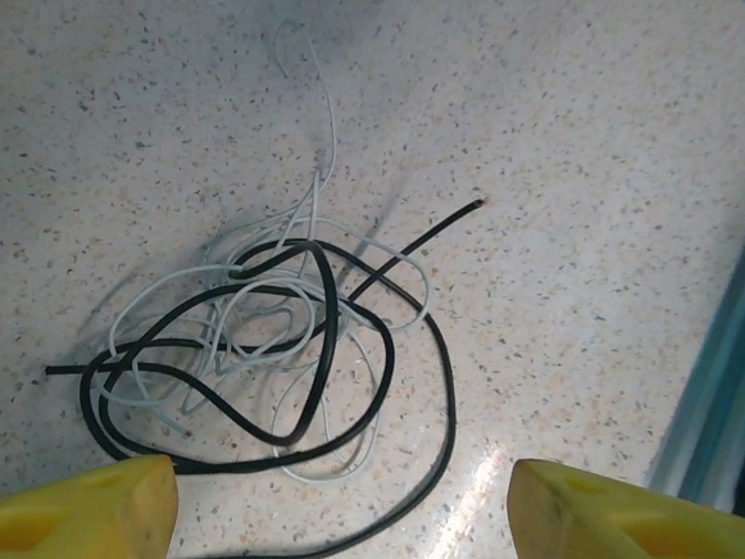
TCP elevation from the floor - 4.7 inches.
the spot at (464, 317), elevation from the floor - 0.0 inches.
